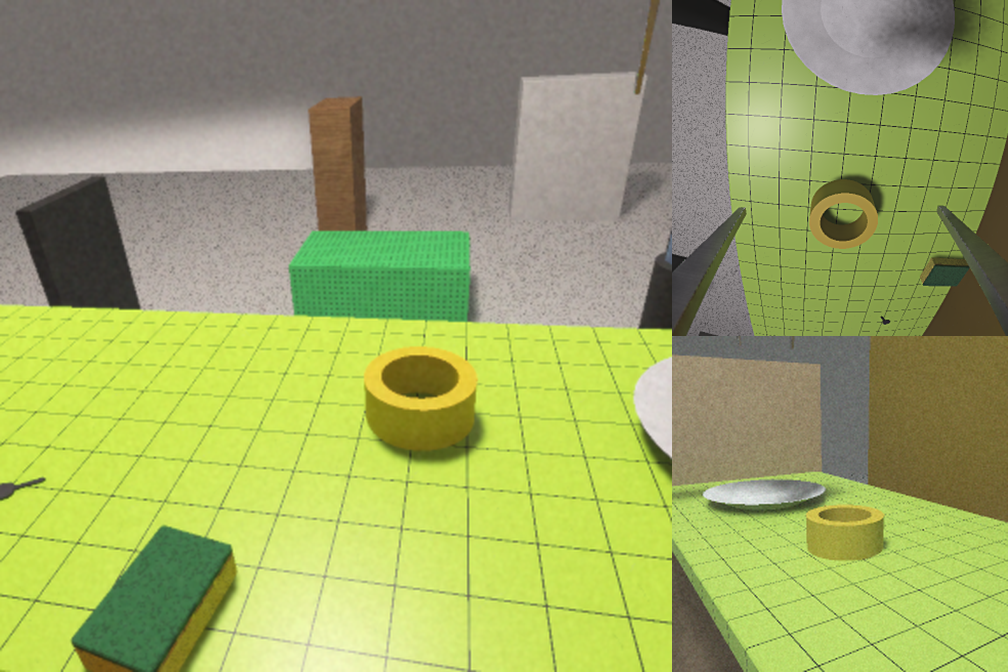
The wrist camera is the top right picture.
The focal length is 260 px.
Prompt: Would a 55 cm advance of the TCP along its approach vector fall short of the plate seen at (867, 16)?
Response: no

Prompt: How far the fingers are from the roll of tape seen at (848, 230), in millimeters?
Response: 342

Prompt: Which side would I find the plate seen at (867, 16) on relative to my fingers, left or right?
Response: right

